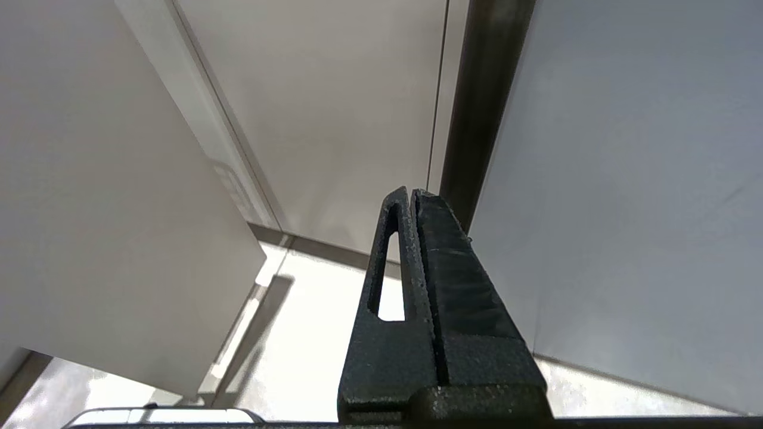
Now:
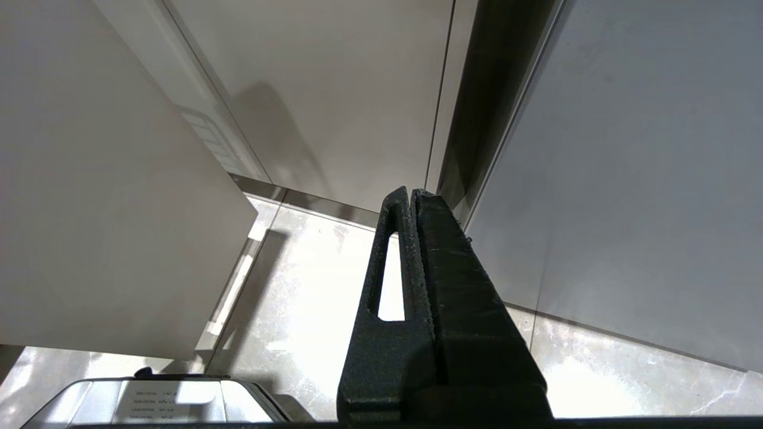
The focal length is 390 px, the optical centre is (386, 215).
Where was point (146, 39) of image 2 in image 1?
[183, 99]
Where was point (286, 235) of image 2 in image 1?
[292, 280]
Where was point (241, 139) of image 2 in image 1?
[255, 186]
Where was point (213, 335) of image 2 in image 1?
[216, 378]
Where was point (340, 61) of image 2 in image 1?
[348, 116]
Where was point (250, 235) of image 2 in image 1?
[257, 280]
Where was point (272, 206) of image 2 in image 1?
[279, 252]
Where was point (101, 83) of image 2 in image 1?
[149, 131]
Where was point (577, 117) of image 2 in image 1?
[542, 153]
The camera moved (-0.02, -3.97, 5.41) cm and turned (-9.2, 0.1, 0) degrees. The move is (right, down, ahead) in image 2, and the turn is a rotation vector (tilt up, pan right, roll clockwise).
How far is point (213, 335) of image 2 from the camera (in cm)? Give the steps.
In image 1: (216, 378)
Lens distortion: small
Corrected for the turn = (216, 378) rotated by (9.2, -0.1, 0) degrees = (224, 309)
Shift in y = 309 - 335 = -26 px
Pixels from centre = 309 - 215 = 94 px
Depth = (focal length * move down - pixels from centre * move ahead) / shift = (390 * (-3.97) - 94 * 5.41) / (-26) = (-1548.3 - 508.54) / (-26) = -2056.84 / (-26) = 79.1 cm
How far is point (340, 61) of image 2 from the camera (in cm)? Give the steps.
In image 1: (348, 116)
Lens distortion: small
Corrected for the turn = (348, 116) rotated by (9.2, -0.1, 0) degrees = (345, 46)
Shift in y = 46 - 61 = -15 px
Pixels from centre = 46 - 215 = -169 px
Depth = (focal length * move down - pixels from centre * move ahead) / shift = (390 * (-3.97) - (-169) * 5.41) / (-15) = (-1548.3 - (-914.29)) / (-15) = -634.01 / (-15) = 42.3 cm
